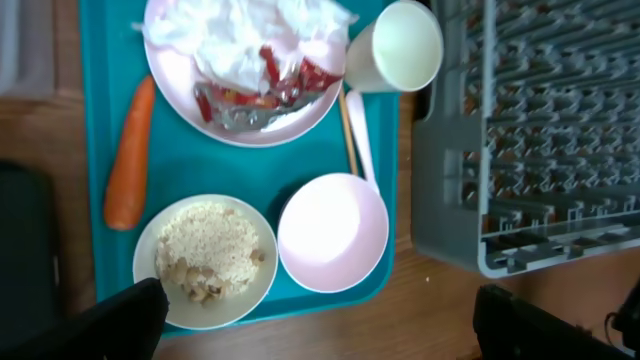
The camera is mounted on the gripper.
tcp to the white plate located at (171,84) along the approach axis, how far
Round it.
9 inches
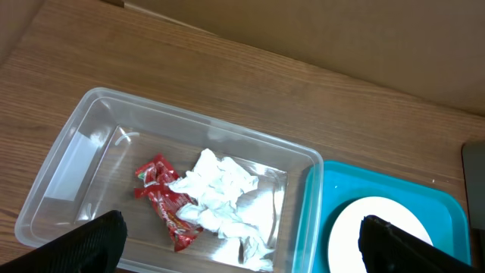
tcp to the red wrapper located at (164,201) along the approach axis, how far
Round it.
7 inches
